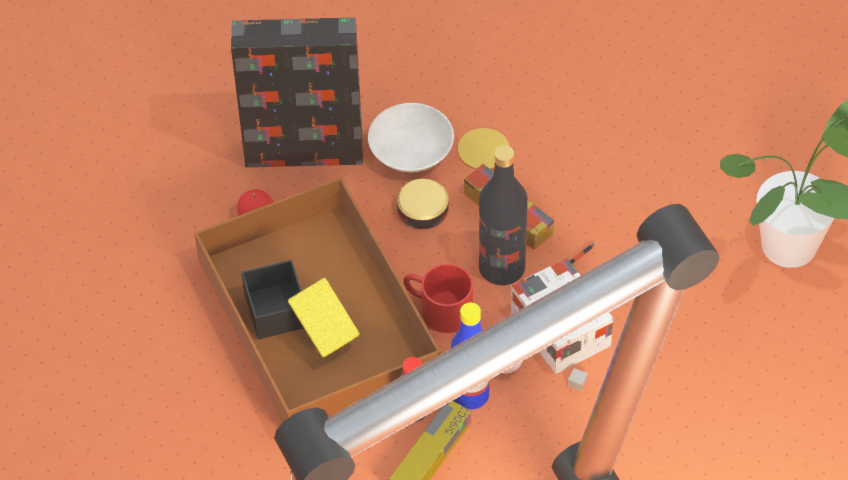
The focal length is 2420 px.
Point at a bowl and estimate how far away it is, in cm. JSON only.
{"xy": [410, 137], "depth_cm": 411.1}
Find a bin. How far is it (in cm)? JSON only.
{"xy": [272, 298], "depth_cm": 391.8}
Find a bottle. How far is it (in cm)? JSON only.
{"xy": [502, 223], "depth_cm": 379.6}
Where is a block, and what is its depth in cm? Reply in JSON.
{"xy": [577, 379], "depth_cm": 380.3}
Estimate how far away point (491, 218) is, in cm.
379.4
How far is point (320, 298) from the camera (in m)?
3.81
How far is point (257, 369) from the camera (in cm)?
382.1
